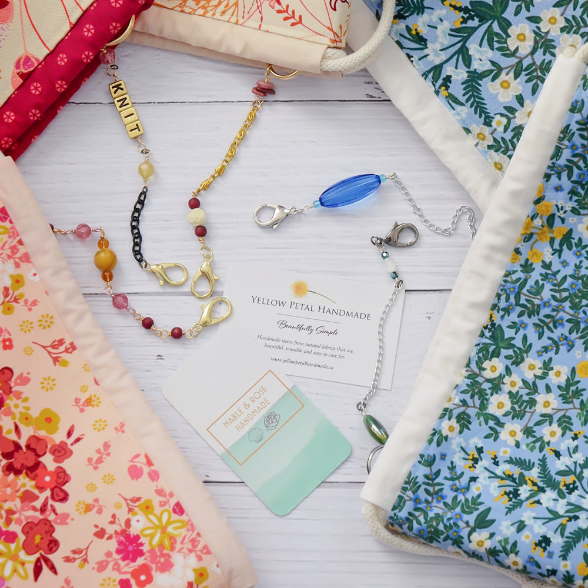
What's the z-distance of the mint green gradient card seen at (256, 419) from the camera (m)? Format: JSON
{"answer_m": 0.448}
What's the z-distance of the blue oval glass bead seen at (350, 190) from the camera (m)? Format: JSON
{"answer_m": 0.452}
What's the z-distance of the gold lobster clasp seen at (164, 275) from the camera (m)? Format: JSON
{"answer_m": 0.455}
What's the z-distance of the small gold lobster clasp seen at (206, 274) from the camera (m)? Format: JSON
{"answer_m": 0.454}
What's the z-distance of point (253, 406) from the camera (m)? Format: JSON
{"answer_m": 0.449}
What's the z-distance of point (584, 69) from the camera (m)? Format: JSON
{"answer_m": 0.413}
